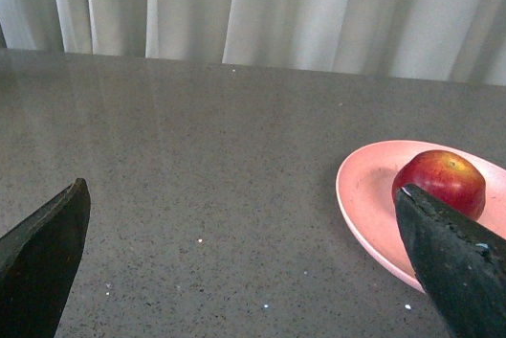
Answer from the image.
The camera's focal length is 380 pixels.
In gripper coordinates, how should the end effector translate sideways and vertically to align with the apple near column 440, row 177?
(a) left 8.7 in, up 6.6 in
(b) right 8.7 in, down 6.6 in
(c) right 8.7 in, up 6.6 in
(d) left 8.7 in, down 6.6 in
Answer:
(b) right 8.7 in, down 6.6 in
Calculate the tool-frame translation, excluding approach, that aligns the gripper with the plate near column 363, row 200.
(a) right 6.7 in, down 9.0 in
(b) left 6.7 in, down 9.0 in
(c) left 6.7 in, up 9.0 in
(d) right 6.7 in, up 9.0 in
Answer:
(a) right 6.7 in, down 9.0 in
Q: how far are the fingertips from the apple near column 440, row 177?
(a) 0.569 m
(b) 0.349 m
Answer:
(b) 0.349 m
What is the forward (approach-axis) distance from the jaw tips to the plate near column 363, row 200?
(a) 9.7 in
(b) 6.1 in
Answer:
(a) 9.7 in
